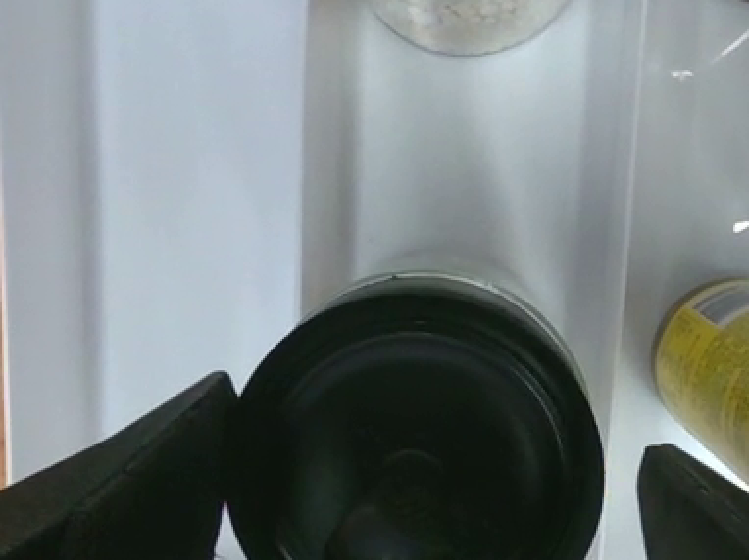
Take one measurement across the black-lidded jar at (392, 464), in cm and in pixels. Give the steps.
Physical span: about 5.8 cm
Endpoints: (232, 464), (602, 464)
Apparent span = 602 - 232 = 370 px
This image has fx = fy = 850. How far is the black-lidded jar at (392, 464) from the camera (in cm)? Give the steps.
Distance = focal length * physical span / apparent span = 850 * 5.8 / 370 = 13.3 cm
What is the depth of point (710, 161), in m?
0.231
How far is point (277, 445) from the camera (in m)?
0.132
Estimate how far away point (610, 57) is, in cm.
22.9
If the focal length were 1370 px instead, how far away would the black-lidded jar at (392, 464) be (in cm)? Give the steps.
Distance = focal length * physical span / apparent span = 1370 * 5.8 / 370 = 21.5 cm
